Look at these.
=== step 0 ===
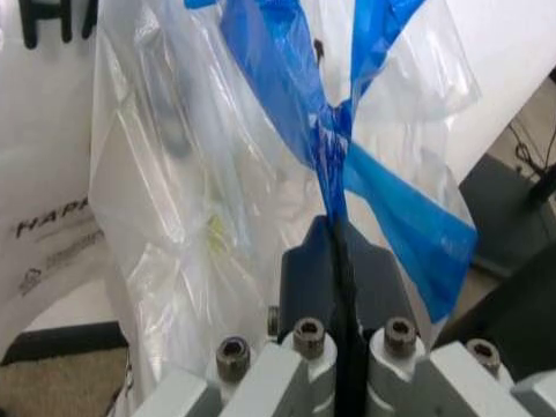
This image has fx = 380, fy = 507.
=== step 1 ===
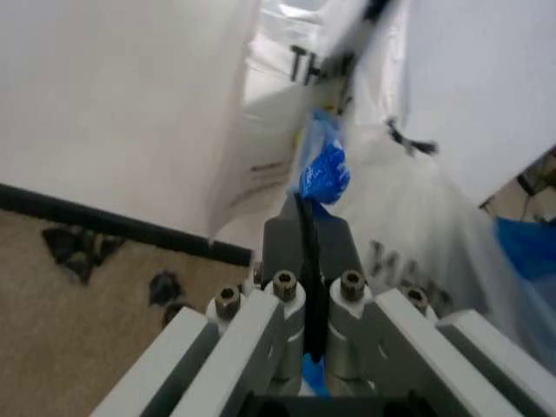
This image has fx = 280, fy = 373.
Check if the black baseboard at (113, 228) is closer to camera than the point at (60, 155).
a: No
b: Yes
a
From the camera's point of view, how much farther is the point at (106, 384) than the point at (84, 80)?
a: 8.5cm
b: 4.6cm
a
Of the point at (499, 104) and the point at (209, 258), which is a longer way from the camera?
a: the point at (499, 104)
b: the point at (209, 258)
b
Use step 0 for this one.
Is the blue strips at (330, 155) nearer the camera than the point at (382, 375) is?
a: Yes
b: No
b
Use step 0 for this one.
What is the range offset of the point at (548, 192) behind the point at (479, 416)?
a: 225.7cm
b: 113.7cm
b
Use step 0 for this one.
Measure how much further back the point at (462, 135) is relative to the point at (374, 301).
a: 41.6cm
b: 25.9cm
a
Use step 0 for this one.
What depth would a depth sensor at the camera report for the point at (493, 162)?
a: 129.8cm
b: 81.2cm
a
